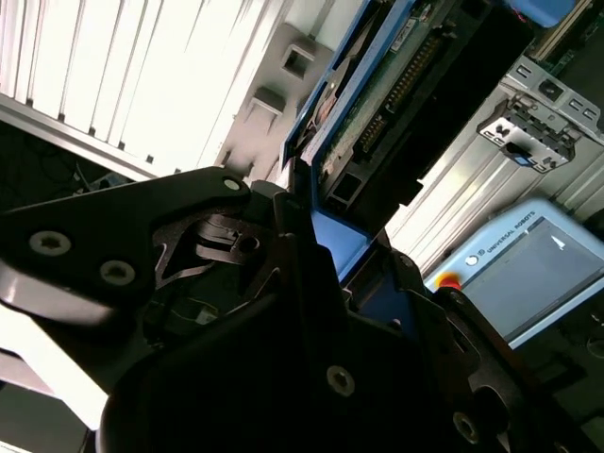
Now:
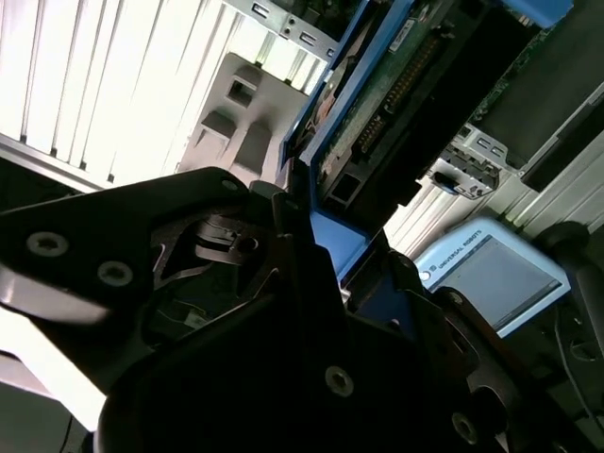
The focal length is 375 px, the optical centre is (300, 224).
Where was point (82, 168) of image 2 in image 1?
[120, 148]
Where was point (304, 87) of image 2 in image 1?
hidden
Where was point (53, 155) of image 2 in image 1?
[91, 134]
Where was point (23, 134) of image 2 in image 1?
[61, 111]
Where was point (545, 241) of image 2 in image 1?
[596, 224]
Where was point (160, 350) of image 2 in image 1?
on the gripper
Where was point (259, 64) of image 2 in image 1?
[312, 37]
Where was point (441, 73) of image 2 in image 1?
moved
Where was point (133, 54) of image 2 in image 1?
[182, 25]
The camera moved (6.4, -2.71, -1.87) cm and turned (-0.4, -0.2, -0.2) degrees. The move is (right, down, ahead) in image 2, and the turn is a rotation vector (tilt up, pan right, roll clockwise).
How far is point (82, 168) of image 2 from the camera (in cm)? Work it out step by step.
In image 1: (120, 148)
Lens distortion: small
Without the rotation = (120, 148) rotated by (0.4, 0.2, 0.2) degrees = (122, 145)
Shift in x = 122 - 82 = 40 px
Pixels from centre = 122 - 300 = -178 px
Depth = (focal length · move right - pixels from centre · move ahead) / shift = (375 · 6.4 - (-178) · (-1.87)) / 40 = (2400 - 332.86) / 40 = 2067.14 / 40 = 51.7 cm
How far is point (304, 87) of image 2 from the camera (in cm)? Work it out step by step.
In image 1: hidden, so can't triangulate
Estimated depth ≈ 44.5 cm
